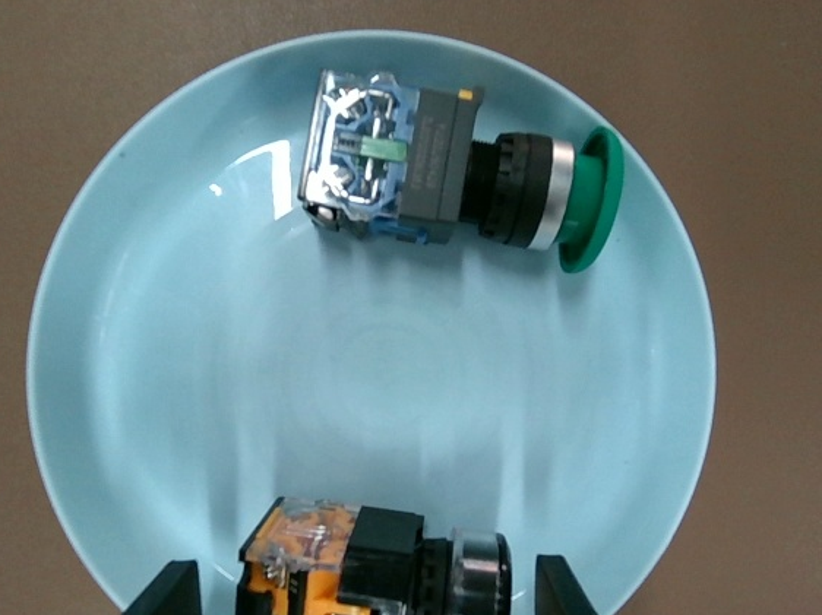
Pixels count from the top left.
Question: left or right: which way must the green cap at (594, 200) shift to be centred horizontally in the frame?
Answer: Left.

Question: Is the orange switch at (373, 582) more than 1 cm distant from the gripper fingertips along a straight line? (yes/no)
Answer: Yes.

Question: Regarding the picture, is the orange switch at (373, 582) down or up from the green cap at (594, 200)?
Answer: Down.

